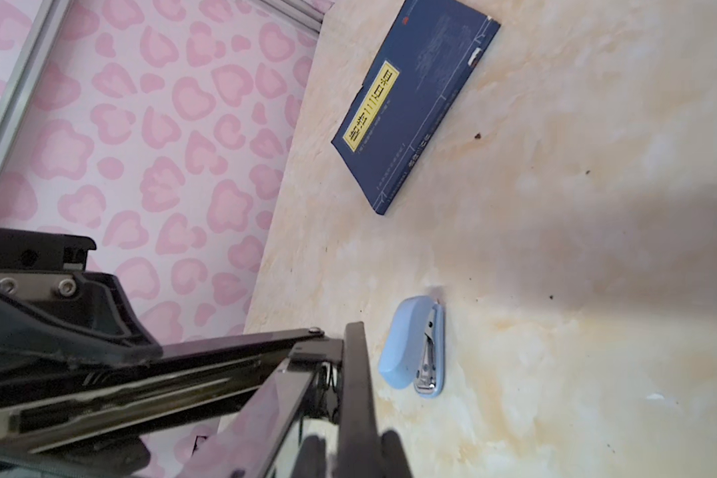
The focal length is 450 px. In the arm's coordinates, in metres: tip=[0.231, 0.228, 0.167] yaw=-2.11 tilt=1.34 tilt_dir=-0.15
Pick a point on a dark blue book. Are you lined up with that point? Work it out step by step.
Dark blue book: at (441, 34)
Spot straight below the gripper: (340, 459)
Offset right in the picture ≈ -0.065 m (as if seen from straight overhead; perspective puts the point's pixel right of the landing spot)
Offset up in the picture ≈ 0.349 m
Picture right, in the arm's axes = (cos(yaw), sin(yaw)) = (cos(-2.11), sin(-2.11)) = (-0.513, -0.858)
Picture up, in the arm's axes = (-sin(yaw), cos(yaw)) = (0.858, -0.513)
Move = offset right × picture right + offset up × picture up = -0.065 × (-0.513, -0.858) + 0.349 × (0.858, -0.513) = (0.333, -0.123) m
Target = tip + move = (0.231, 0.228) + (0.333, -0.123) = (0.564, 0.105) m
Length of the move = √(0.333² + (-0.123)²) = 0.355 m
Lined up (within 0.02 m)? 0.355 ≥ 0.02, so no
